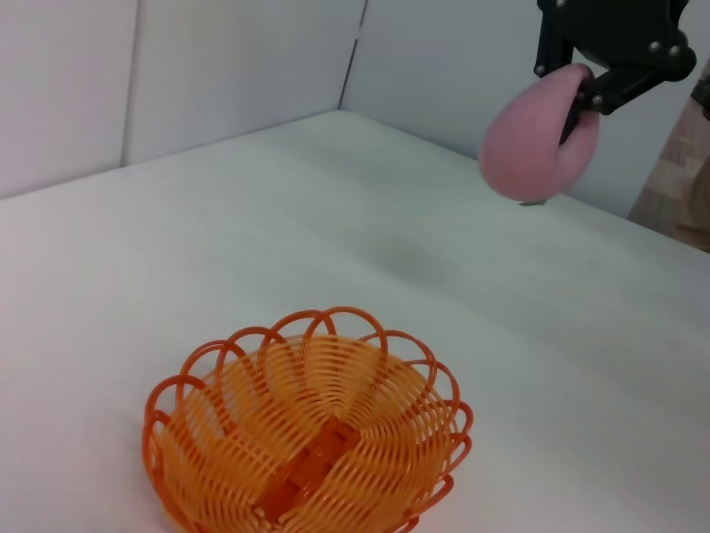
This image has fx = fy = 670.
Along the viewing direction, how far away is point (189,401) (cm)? 29.2 cm.
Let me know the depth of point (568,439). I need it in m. 0.390 m.
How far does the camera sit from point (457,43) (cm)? 78.6 cm.
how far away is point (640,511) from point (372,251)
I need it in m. 0.264 m.
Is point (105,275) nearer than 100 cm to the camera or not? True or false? True.
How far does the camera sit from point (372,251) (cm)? 53.4 cm.
